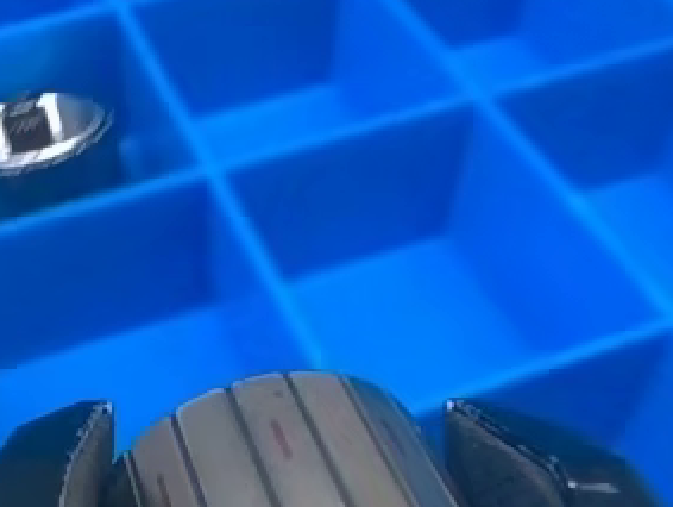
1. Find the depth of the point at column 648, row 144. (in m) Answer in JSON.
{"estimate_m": 0.200}
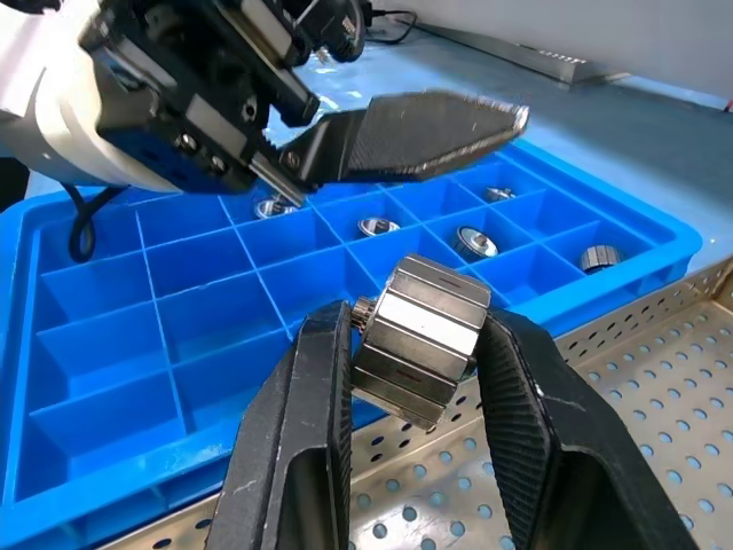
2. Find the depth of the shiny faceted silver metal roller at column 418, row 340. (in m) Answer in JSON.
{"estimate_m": 0.090}
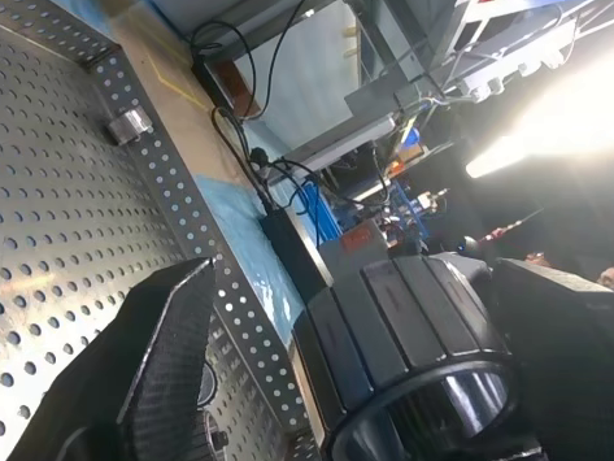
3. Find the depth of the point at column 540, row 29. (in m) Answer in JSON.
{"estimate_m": 1.016}
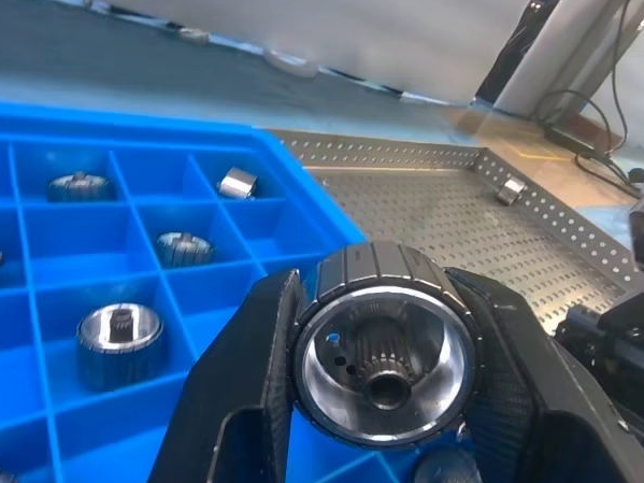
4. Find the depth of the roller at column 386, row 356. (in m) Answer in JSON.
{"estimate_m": 0.080}
